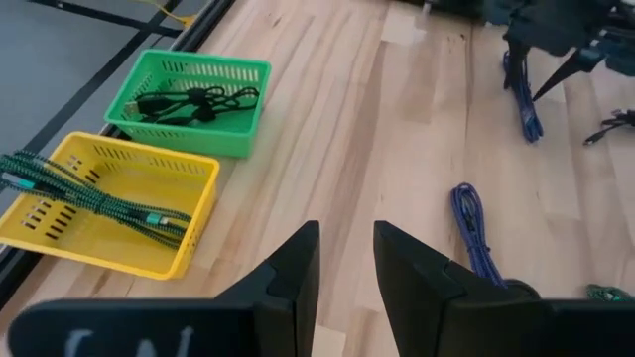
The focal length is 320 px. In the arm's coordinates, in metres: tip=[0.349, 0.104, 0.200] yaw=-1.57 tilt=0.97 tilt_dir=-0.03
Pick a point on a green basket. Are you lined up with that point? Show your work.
Green basket: pixel (193, 99)
Spot straight below the gripper: (324, 339)
Gap right in the picture ≈ -0.151 m
Gap up in the picture ≈ 0.245 m
Picture right, in the arm's axes = (cos(yaw), sin(yaw)) = (cos(-1.57), sin(-1.57)) = (0.001, -1.000)
Picture up, in the arm's axes = (-sin(yaw), cos(yaw)) = (1.000, 0.001)
Move = gap right · picture right + gap up · picture up = -0.151 · (0.001, -1.000) + 0.245 · (1.000, 0.001) = (0.245, 0.151) m
Target = tip + move = (0.349, 0.104) + (0.245, 0.151) = (0.594, 0.255) m
Length of the move = √(0.245² + 0.151²) = 0.288 m
Lined up (within 0.02 m)? 0.288 ≥ 0.02, so no
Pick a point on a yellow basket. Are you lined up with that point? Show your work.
Yellow basket: pixel (107, 238)
Spot straight below the gripper: (324, 339)
Gap right in the picture ≈ -0.206 m
Gap up in the picture ≈ 0.084 m
Picture right, in the arm's axes = (cos(yaw), sin(yaw)) = (cos(-1.57), sin(-1.57)) = (0.001, -1.000)
Picture up, in the arm's axes = (-sin(yaw), cos(yaw)) = (1.000, 0.001)
Move = gap right · picture right + gap up · picture up = -0.206 · (0.001, -1.000) + 0.084 · (1.000, 0.001) = (0.084, 0.206) m
Target = tip + move = (0.349, 0.104) + (0.084, 0.206) = (0.433, 0.310) m
Length of the move = √(0.084² + 0.206²) = 0.222 m
Lined up (within 0.02 m)? 0.222 ≥ 0.02, so no
